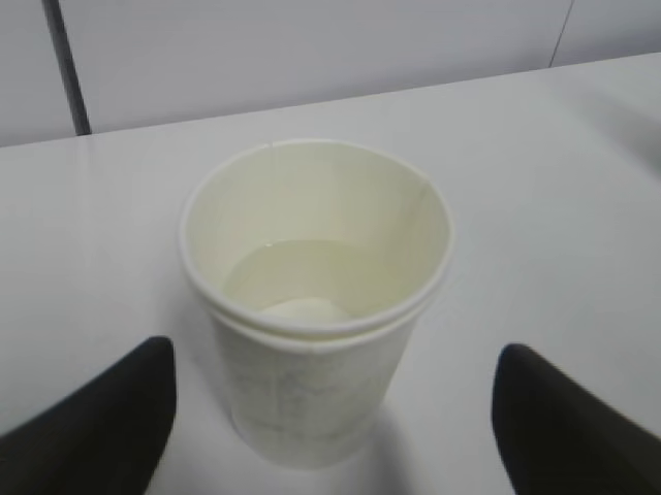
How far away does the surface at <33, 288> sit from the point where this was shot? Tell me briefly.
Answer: Approximately 21.4 cm.
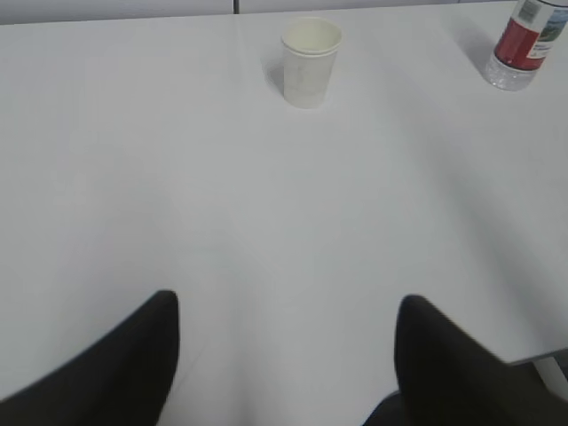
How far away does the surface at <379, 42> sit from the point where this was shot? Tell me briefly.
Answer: Approximately 64.5 cm.
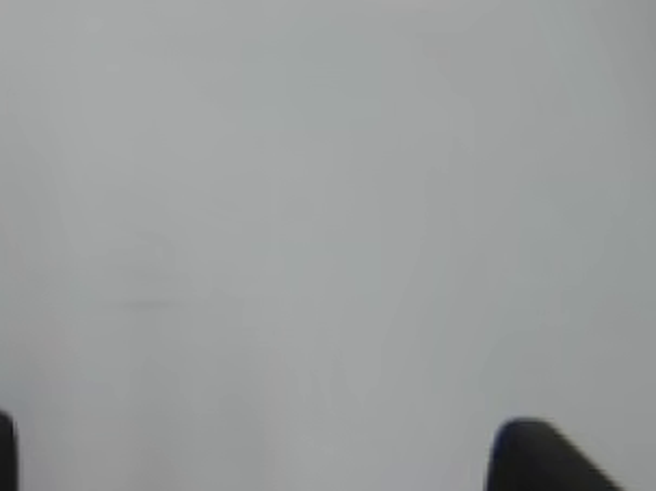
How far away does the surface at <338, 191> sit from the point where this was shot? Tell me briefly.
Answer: Approximately 44.5 cm.
